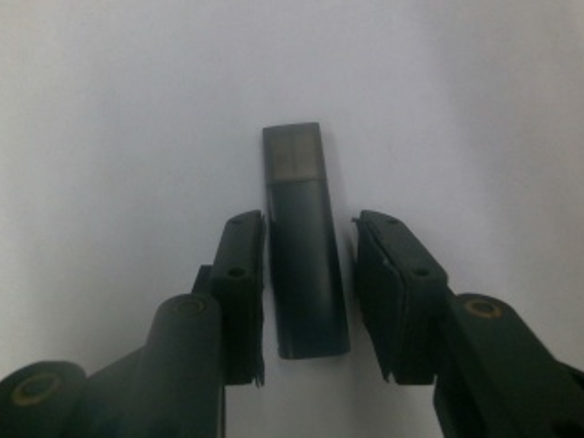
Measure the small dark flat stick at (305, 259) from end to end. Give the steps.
Actual size ≈ 5.3 cm
Edge pixels: (293, 124), (314, 356)
Size in the image = √((314 − 293)² + (356 − 124)²) = 233 px
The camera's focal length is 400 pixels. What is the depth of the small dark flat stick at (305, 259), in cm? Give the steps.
Distance = focal length × actual size ÷ size in the image = 400 × 5.3 ÷ 233 = 9.1 cm
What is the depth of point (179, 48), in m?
0.119
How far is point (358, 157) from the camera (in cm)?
11.3
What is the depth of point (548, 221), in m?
0.108
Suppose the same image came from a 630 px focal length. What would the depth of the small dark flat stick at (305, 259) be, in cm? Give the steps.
Distance = focal length × actual size ÷ size in the image = 630 × 5.3 ÷ 233 = 14.3 cm
